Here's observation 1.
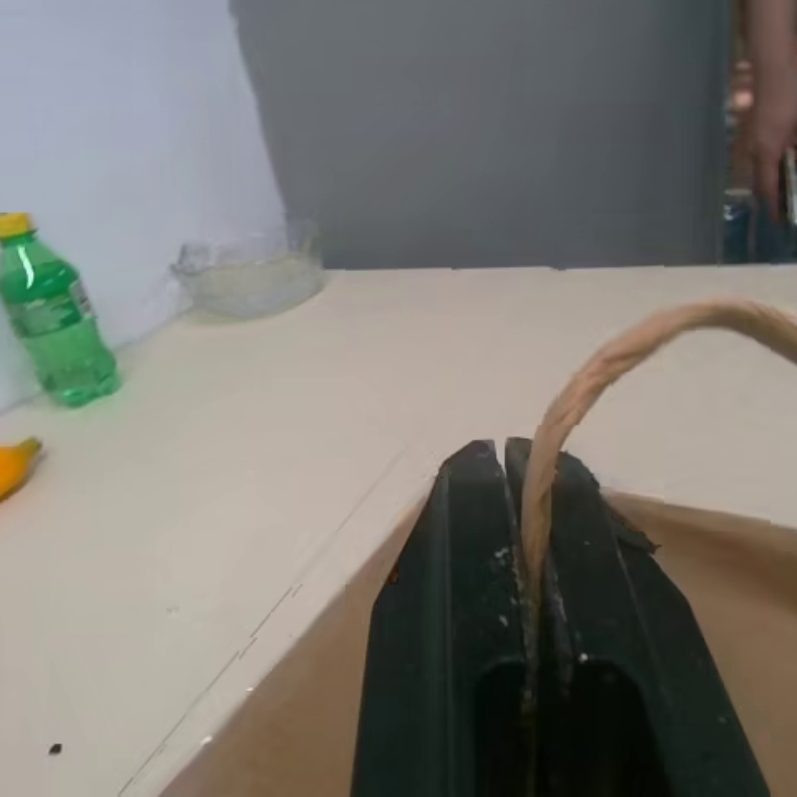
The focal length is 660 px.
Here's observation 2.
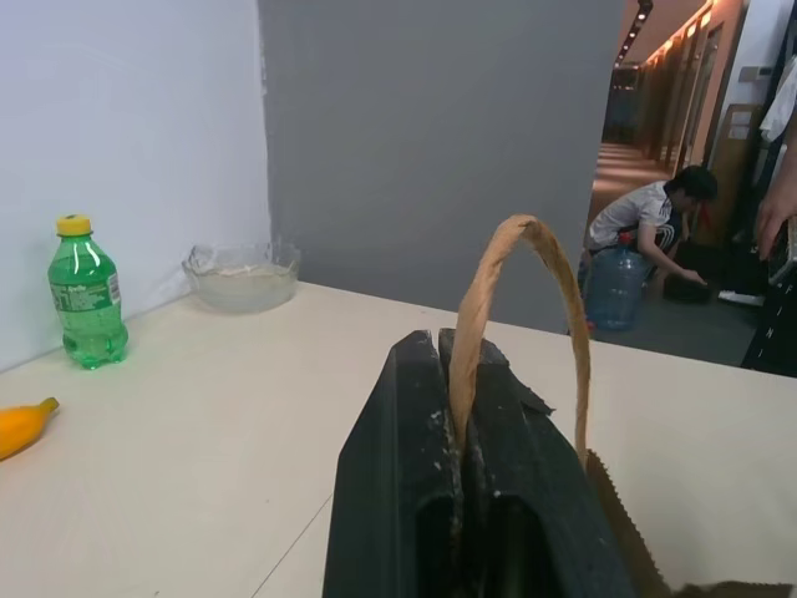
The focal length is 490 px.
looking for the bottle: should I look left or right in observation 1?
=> left
